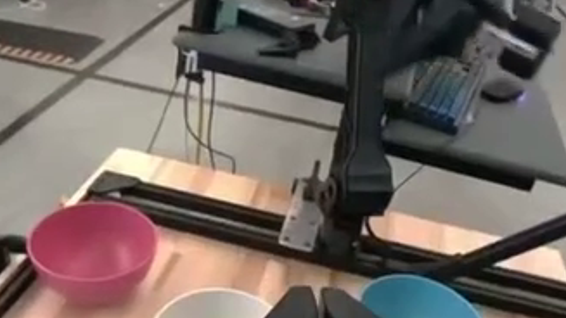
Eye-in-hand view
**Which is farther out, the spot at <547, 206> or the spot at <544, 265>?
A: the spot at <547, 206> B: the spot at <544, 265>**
A

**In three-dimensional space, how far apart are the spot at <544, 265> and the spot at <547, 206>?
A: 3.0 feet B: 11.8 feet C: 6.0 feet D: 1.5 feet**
C

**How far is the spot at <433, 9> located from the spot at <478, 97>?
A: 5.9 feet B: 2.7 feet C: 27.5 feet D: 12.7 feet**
B

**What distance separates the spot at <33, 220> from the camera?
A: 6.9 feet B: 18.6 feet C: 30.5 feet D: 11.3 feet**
A

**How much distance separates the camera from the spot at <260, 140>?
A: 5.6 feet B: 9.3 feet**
B

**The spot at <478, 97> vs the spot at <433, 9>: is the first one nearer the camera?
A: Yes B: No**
B

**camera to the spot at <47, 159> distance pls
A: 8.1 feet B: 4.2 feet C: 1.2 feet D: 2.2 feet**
A

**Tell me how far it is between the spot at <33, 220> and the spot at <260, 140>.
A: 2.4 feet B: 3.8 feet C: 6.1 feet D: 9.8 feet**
B

